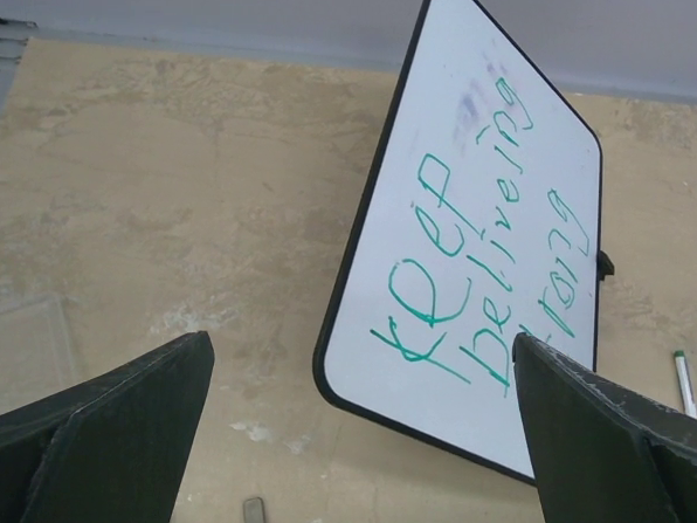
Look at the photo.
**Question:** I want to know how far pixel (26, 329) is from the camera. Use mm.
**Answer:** 458 millimeters from the camera.

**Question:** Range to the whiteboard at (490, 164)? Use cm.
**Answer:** That's 43.7 centimeters.

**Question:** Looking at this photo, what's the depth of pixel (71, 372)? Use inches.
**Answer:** Maybe 17.5 inches.

